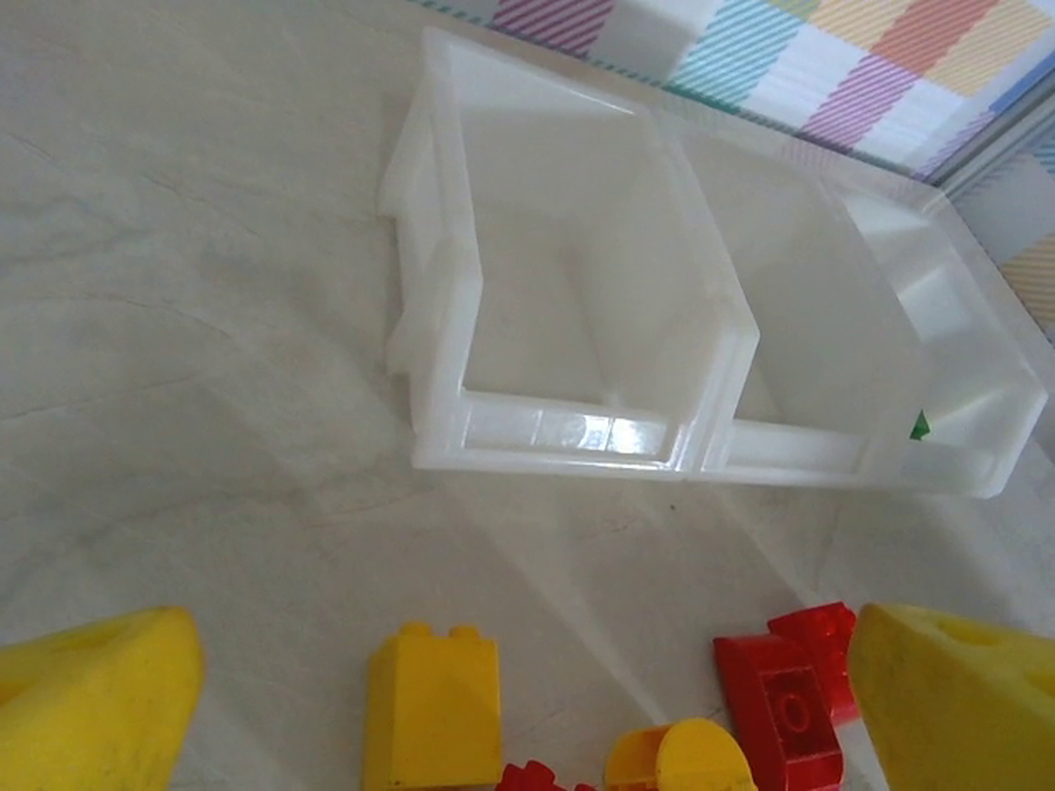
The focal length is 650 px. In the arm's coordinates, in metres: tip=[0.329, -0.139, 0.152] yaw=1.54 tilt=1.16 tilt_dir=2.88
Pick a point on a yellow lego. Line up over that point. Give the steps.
Yellow lego: pixel (434, 709)
Spot straight below the gripper: (316, 765)
Gap right in the image ≈ 0.024 m
Gap up in the image ≈ 0.011 m
Image right, in the arm's axes = (cos(yaw), sin(yaw)) = (cos(1.54), sin(1.54)) = (0.031, 1.000)
Image up, in the arm's axes = (-sin(yaw), cos(yaw)) = (-1.000, 0.031)
Move = gap right × image right + gap up × image up = 0.024 × (0.031, 1.000) + 0.011 × (-1.000, 0.031) = (-0.010, 0.024) m
Goal = tip + move = (0.329, -0.139) + (-0.010, 0.024) = (0.319, -0.115) m
Length of the move = √((-0.010)² + 0.024²) = 0.026 m
Lined up to begin with (within 0.02 m)? 0.026 ≥ 0.02, so no
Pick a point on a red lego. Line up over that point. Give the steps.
Red lego: pixel (785, 734)
Spot straight below the gripper: (316, 765)
Gap right in the image ≈ 0.166 m
Gap up in the image ≈ 0.015 m
Image right, in the arm's axes = (cos(yaw), sin(yaw)) = (cos(1.54), sin(1.54)) = (0.031, 1.000)
Image up, in the arm's axes = (-sin(yaw), cos(yaw)) = (-1.000, 0.031)
Move = gap right × image right + gap up × image up = 0.166 × (0.031, 1.000) + 0.015 × (-1.000, 0.031) = (-0.010, 0.166) m
Goal = tip + move = (0.329, -0.139) + (-0.010, 0.166) = (0.319, 0.027) m
Length of the move = √((-0.010)² + 0.166²) = 0.166 m
Lined up to begin with (within 0.02 m)? 0.166 ≥ 0.02, so no
